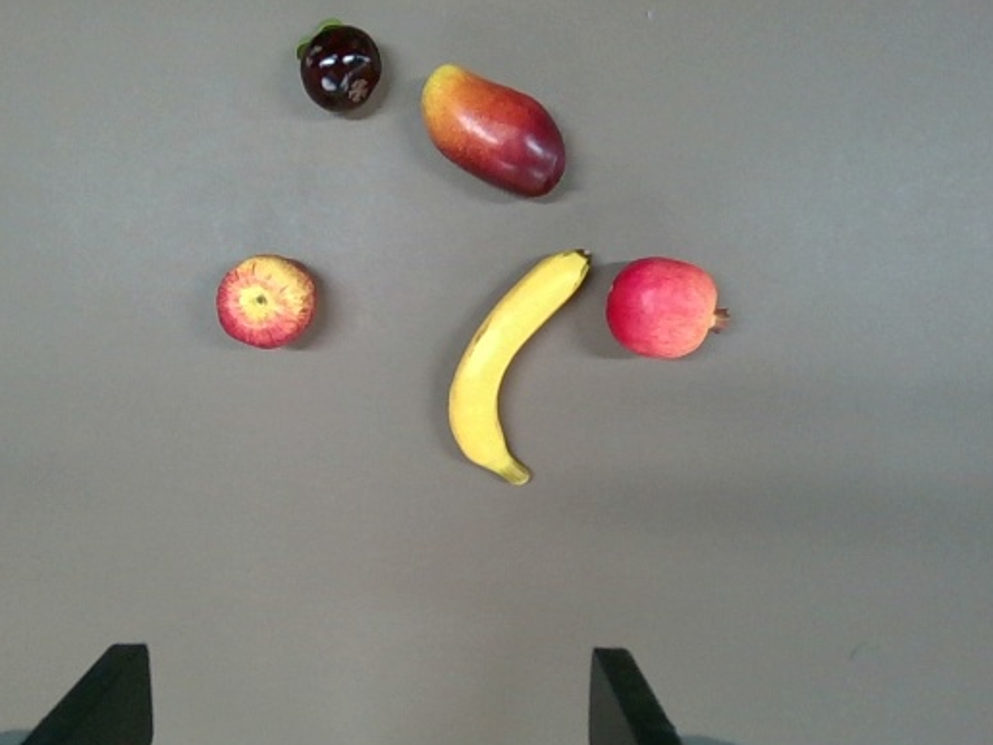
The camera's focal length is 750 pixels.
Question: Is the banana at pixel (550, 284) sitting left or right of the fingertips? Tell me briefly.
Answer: The banana at pixel (550, 284) lies to the gripper's right.

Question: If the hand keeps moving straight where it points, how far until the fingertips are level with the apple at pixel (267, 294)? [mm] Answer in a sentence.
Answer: The fingertips would draw level with the apple at pixel (267, 294) after a forward move of 403 millimeters.

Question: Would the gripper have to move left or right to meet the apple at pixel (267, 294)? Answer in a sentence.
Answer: The apple at pixel (267, 294) is positioned to the gripper's left.

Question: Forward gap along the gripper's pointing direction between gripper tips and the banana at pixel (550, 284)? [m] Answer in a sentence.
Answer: Along where the gripper points, the separation between its tips and the banana at pixel (550, 284) is 0.410 meters.

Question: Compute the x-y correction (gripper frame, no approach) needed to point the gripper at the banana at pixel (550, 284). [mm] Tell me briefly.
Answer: Go 110 millimeters to the right and 116 millimeters up.

